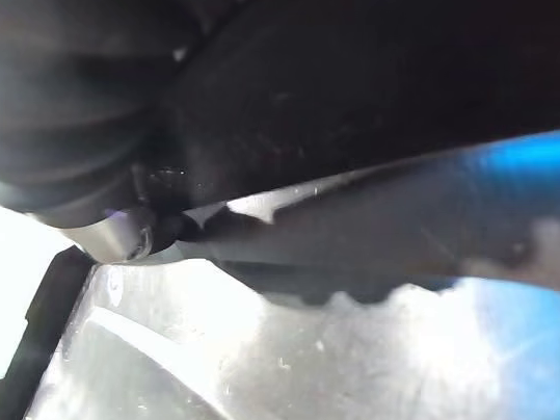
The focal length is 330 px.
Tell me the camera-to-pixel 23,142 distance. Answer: Its depth is about 3.6 inches.
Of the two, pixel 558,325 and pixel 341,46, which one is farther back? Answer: I think pixel 341,46.
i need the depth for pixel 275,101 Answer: It's 4.4 inches away.
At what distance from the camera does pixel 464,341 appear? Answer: 3.6 inches from the camera.
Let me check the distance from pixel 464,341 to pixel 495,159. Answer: My estimate is 2.0 inches.
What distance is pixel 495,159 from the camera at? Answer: 3.8 inches from the camera.
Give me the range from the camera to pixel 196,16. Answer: The depth is 3.7 inches.
